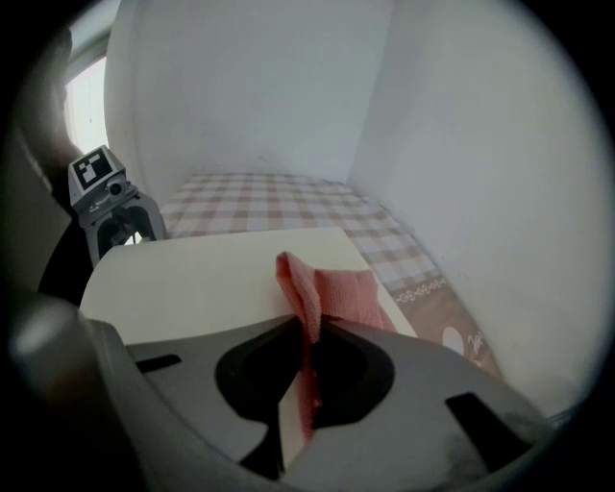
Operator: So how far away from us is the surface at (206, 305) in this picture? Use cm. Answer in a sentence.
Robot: The estimated depth of the surface at (206, 305) from the camera is 10.1 cm.
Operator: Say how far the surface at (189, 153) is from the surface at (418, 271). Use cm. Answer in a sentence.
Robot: The surface at (418, 271) lies at a distance from the surface at (189, 153) of about 79.9 cm.
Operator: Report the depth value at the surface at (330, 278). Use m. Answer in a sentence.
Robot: The surface at (330, 278) appears at a camera distance of 0.115 m.
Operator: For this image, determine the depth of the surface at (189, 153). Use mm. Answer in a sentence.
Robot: Seen from the camera, the surface at (189, 153) lies at a depth of 393 mm.
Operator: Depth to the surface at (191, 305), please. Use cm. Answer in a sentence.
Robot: The surface at (191, 305) has a depth from the camera of 9.7 cm.
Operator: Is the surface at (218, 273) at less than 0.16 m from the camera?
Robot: yes
